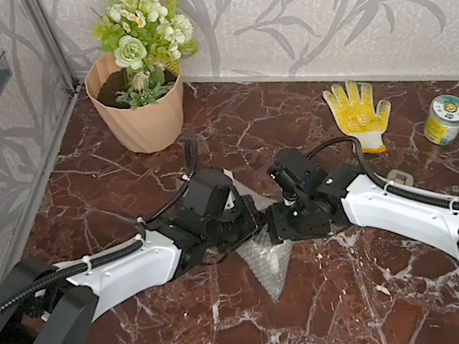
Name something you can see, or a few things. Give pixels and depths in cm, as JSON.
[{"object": "beige ribbed flower pot", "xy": [153, 129], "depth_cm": 98.3}, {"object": "green white artificial flowers", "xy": [142, 25], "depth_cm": 91.7}]
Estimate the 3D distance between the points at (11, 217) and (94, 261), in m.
0.621
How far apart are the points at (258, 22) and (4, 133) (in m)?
0.613
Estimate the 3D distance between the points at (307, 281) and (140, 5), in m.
0.627
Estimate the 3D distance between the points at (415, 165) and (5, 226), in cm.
90.2
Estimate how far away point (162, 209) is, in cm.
71.4
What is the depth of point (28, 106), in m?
1.086
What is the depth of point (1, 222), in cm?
98.6
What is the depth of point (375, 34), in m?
1.174
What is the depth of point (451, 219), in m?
0.529
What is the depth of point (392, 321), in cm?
85.1
